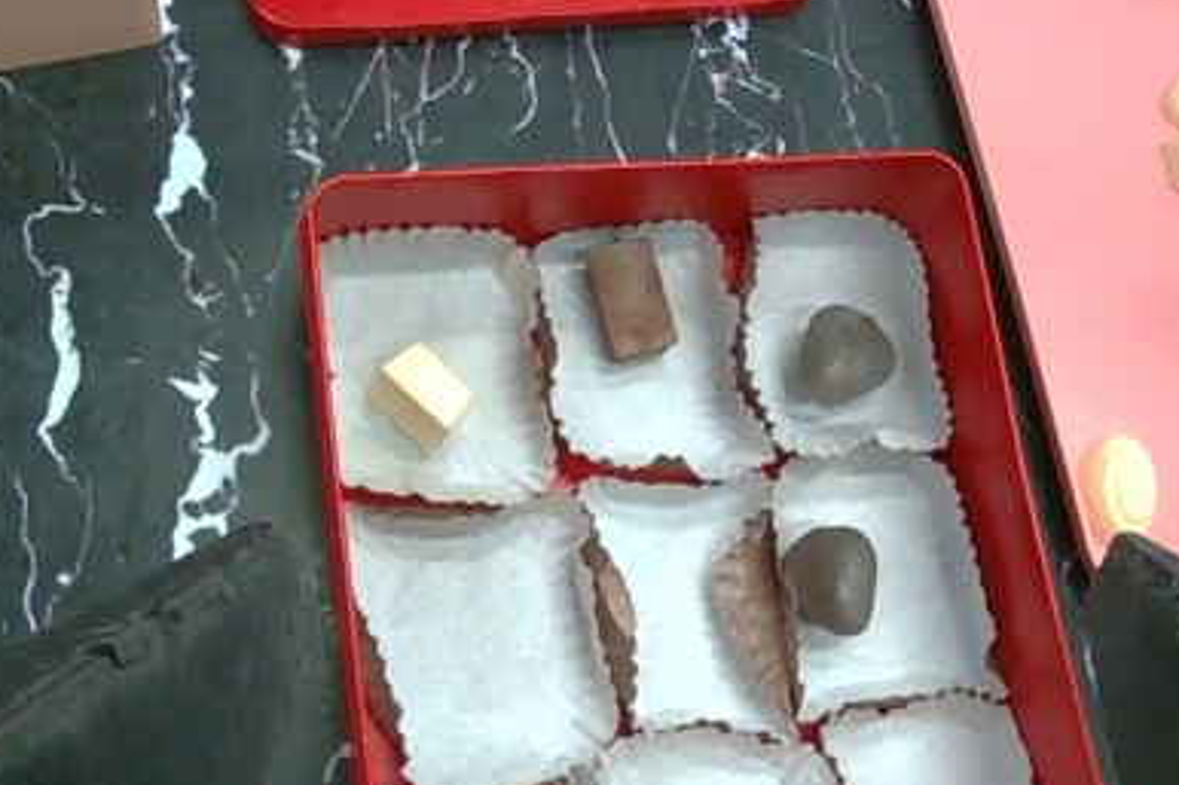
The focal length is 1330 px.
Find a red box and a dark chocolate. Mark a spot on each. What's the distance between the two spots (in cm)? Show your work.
Red box: pixel (523, 200), depth ≈ 39.0 cm
Dark chocolate: pixel (829, 566), depth ≈ 40.0 cm
Gap in the image plane ≈ 14.2 cm
Depth gap = 40.0 - 39.0 = 1.0 cm
Total distance = √(gap in the image plane² + depth gap²) = √(14.2² + 1.0²) = 14.2 cm
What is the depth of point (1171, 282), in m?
0.493
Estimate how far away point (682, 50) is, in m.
0.466
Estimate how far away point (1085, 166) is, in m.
0.496
